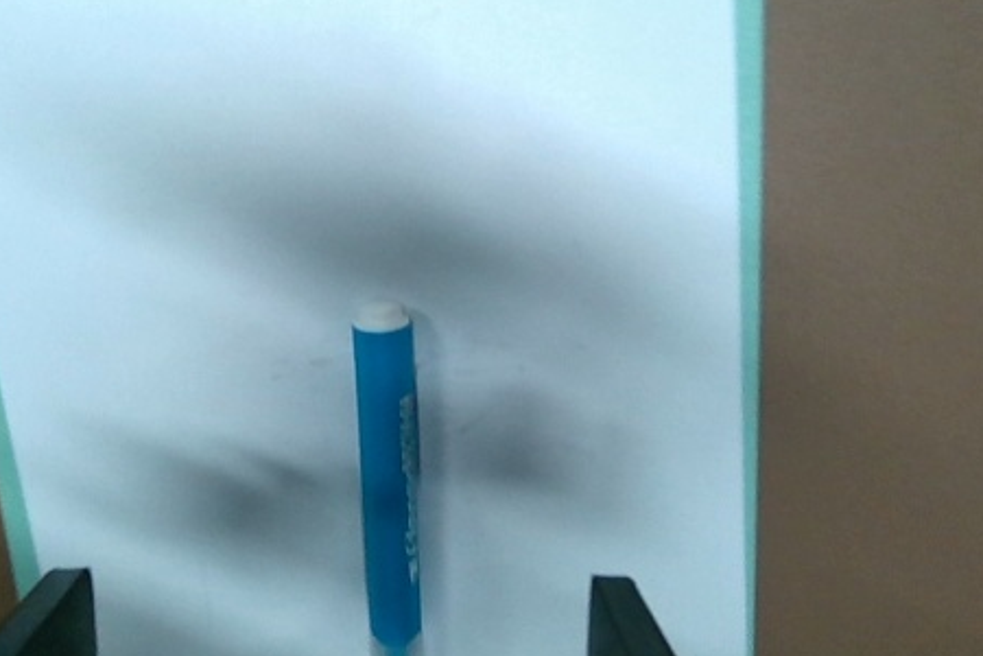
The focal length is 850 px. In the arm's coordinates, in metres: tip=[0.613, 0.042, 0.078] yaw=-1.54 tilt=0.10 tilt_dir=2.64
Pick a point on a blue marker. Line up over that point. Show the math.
Blue marker: pixel (389, 504)
Spot straight below the gripper: (374, 457)
Gap right in the image ≈ 0.004 m
Gap up in the image ≈ -0.014 m
Image right, in the arm's axes = (cos(yaw), sin(yaw)) = (cos(-1.54), sin(-1.54)) = (0.031, -1.000)
Image up, in the arm's axes = (-sin(yaw), cos(yaw)) = (1.000, 0.031)
Move = gap right × image right + gap up × image up = 0.004 × (0.031, -1.000) + (-0.014) × (1.000, 0.031) = (-0.014, -0.004) m
New position = tip + move = (0.613, 0.042) + (-0.014, -0.004) = (0.599, 0.038) m
Distance to move = √((-0.014)² + (-0.004)²) = 0.015 m
Lined up before moving (within 0.02 m)? 0.015 < 0.02, so yes
